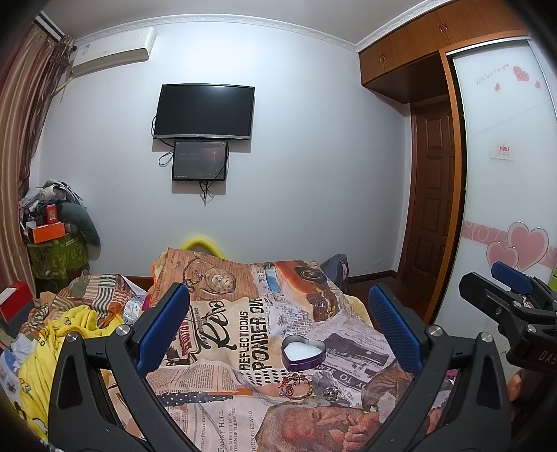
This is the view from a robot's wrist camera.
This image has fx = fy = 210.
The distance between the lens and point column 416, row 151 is 1.9 meters.
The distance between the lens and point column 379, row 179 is 2.0 meters.
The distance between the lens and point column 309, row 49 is 1.5 meters.
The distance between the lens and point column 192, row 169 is 1.4 meters.
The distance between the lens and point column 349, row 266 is 2.1 meters.
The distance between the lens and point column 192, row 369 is 0.3 meters.
